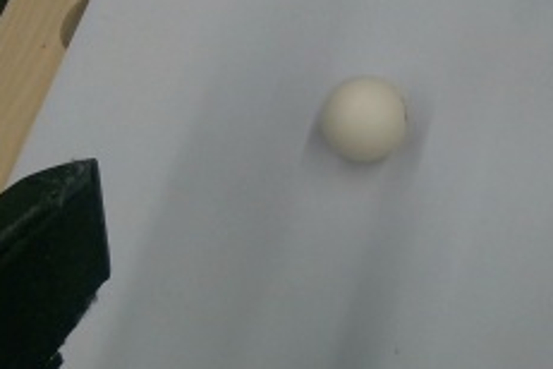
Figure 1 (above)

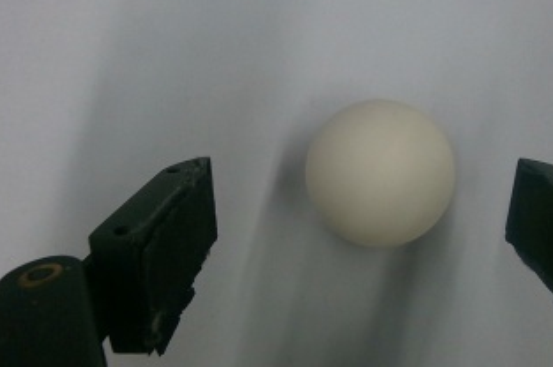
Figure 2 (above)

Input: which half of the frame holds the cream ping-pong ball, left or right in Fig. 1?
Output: Right
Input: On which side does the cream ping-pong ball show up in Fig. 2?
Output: Right
